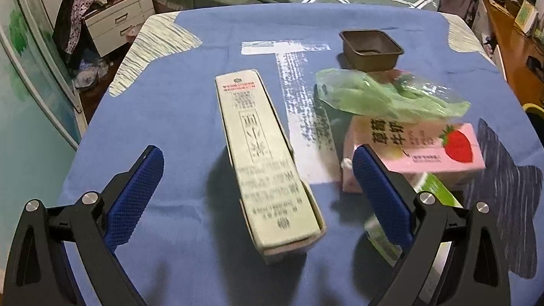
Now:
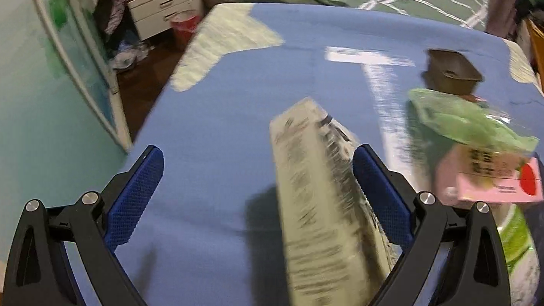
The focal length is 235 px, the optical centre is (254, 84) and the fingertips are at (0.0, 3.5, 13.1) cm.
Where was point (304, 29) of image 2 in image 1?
[225, 29]
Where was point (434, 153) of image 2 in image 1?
[342, 129]
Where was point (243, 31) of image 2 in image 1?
[168, 37]
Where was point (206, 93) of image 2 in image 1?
[133, 97]
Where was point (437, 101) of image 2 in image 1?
[336, 77]
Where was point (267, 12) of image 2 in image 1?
[193, 17]
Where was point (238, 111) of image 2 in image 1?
[157, 108]
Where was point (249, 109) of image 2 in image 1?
[168, 107]
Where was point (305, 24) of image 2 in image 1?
[227, 24]
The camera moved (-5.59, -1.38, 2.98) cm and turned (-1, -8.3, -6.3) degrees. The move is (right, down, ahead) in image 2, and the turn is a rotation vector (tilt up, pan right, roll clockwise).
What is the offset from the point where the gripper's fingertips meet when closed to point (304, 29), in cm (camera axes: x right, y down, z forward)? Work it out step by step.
Match in image 1: (225, 29)
Lens distortion: too large to triangulate
Depth ≈ 30.9 cm
Right of the camera ≈ 6.8 cm
Down from the camera ≈ -7.4 cm
From the fingertips = (right, down, depth) - fingertips = (6.8, -7.4, 30.9) - (0.0, 3.5, 13.1) = (6.8, -10.9, 17.8) cm
Between the fingers? no
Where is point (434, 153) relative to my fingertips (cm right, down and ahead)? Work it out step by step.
Match in image 1: (342, 129)
Lens distortion: too large to triangulate
Depth ≈ 15.6 cm
Right of the camera ≈ 15.9 cm
Down from the camera ≈ 6.1 cm
From the fingertips = (right, down, depth) - fingertips = (15.9, 6.1, 15.6) - (0.0, 3.5, 13.1) = (15.9, 2.6, 2.5) cm
Between the fingers? no
